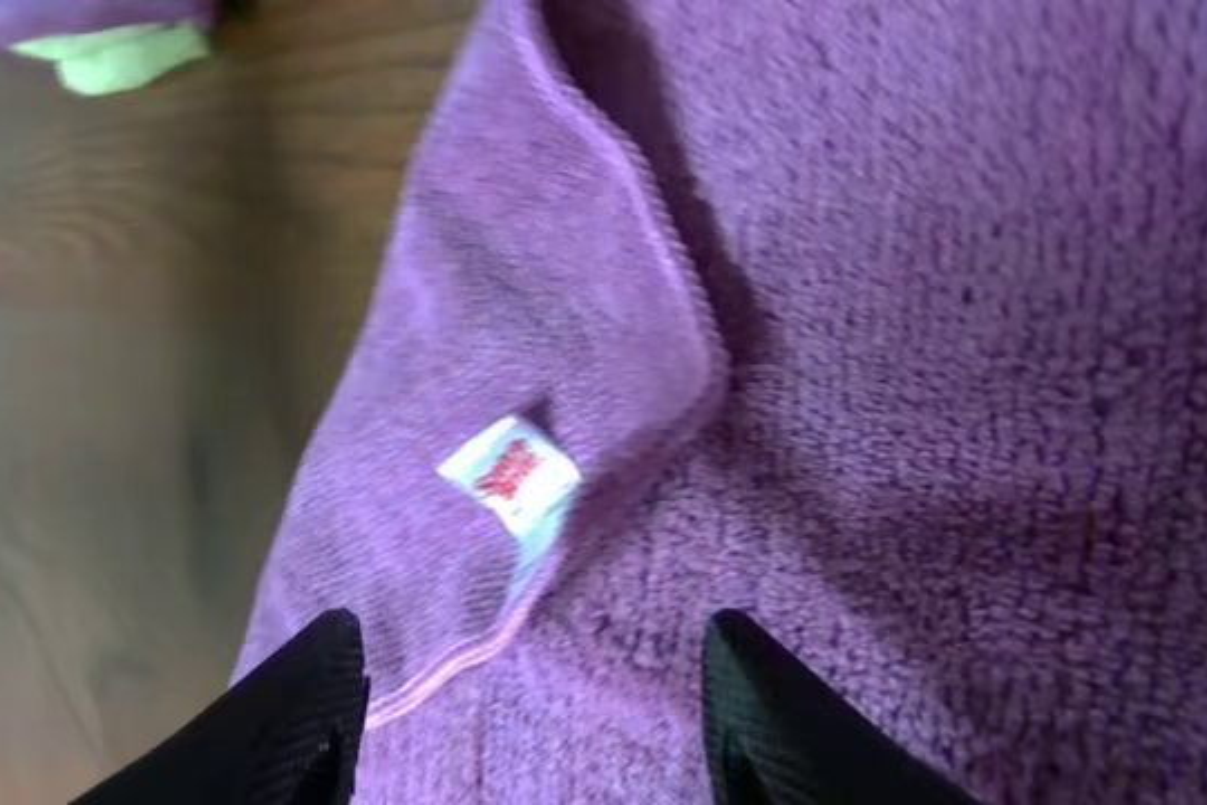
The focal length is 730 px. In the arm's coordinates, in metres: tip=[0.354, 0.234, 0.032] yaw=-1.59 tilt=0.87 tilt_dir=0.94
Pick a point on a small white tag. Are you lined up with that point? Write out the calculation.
Small white tag: at (510, 468)
Going straight down, the gripper lands at: (691, 609)
Offset right in the picture ≈ -0.033 m
Offset up in the picture ≈ 0.022 m
Picture right, in the arm's axes = (cos(yaw), sin(yaw)) = (cos(-1.59), sin(-1.59)) = (-0.019, -1.000)
Picture up, in the arm's axes = (-sin(yaw), cos(yaw)) = (1.000, -0.019)
Move = offset right * picture right + offset up * picture up = -0.033 * (-0.019, -1.000) + 0.022 * (1.000, -0.019) = (0.023, 0.033) m
New position = tip + move = (0.354, 0.234) + (0.023, 0.033) = (0.377, 0.267) m
Distance to move = sqrt(0.023^2 + 0.033^2) = 0.040 m
Lined up (within 0.02 m)? 0.040 >= 0.02, so no
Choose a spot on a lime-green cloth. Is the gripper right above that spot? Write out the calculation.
Lime-green cloth: at (112, 59)
Going straight down, the gripper lands at: (691, 609)
Offset right in the picture ≈ -0.268 m
Offset up in the picture ≈ 0.182 m
Picture right, in the arm's axes = (cos(yaw), sin(yaw)) = (cos(-1.59), sin(-1.59)) = (-0.019, -1.000)
Picture up, in the arm's axes = (-sin(yaw), cos(yaw)) = (1.000, -0.019)
Move = offset right * picture right + offset up * picture up = -0.268 * (-0.019, -1.000) + 0.182 * (1.000, -0.019) = (0.187, 0.265) m
New position = tip + move = (0.354, 0.234) + (0.187, 0.265) = (0.541, 0.499) m
Distance to move = sqrt(0.187^2 + 0.265^2) = 0.324 m
Lined up (within 0.02 m)? 0.324 >= 0.02, so no
